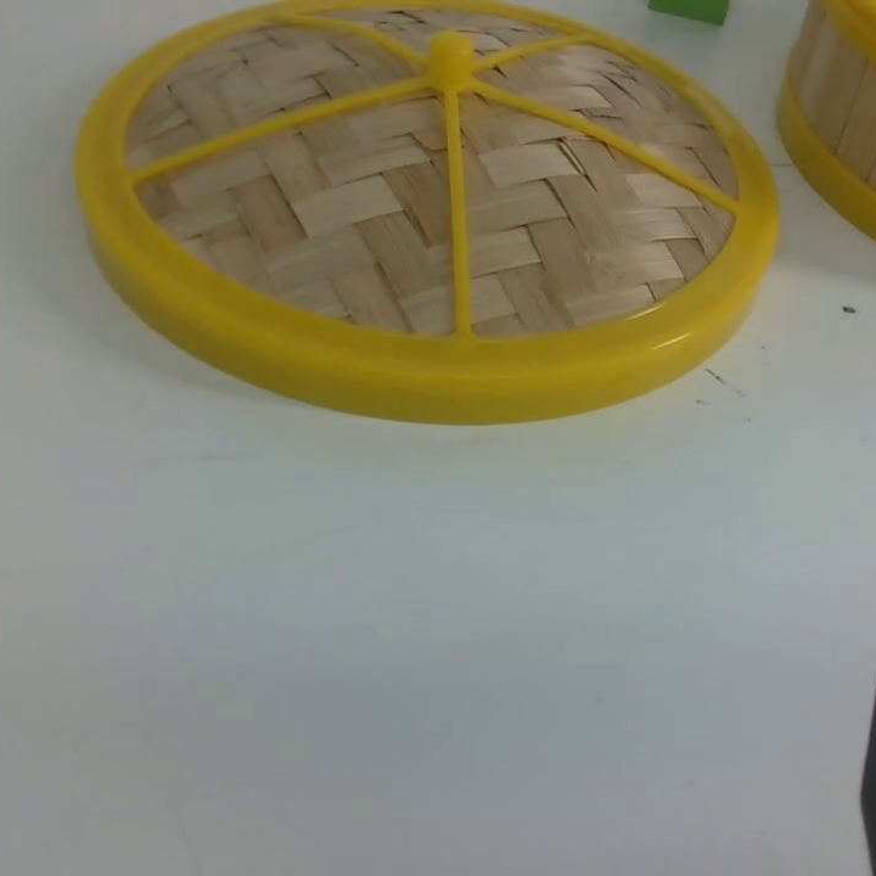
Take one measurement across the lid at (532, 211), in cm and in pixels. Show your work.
Real size ≈ 19.5 cm
Edges: (136, 211), (774, 211)
Size in pixels = 774 - 136 = 638 px
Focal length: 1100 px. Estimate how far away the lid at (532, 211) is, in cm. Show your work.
Depth = focal length * real size / size in pixels = 1100 * 19.5 / 638 = 33.6 cm
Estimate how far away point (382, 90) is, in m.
0.33
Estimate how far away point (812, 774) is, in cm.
22.9
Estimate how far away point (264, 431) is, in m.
0.28
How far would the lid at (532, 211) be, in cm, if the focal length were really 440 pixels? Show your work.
Depth = focal length * real size / size in pixels = 440 * 19.5 / 638 = 13.4 cm
